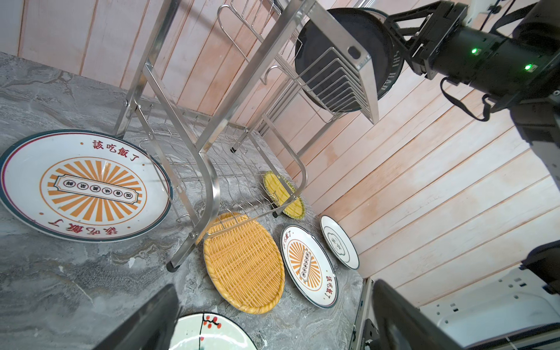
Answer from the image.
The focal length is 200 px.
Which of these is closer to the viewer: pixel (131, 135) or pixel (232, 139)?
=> pixel (131, 135)
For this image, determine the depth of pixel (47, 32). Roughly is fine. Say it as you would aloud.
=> thirty-three centimetres
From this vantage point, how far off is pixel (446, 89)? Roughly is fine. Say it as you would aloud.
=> sixty-two centimetres
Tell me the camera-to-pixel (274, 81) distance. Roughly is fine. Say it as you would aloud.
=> seventy-seven centimetres
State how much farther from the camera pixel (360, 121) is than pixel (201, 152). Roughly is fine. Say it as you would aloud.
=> fifty-two centimetres
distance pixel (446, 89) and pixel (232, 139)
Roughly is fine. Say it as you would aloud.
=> seventy centimetres
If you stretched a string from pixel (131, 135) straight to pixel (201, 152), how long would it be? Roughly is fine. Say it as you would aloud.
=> twenty-five centimetres
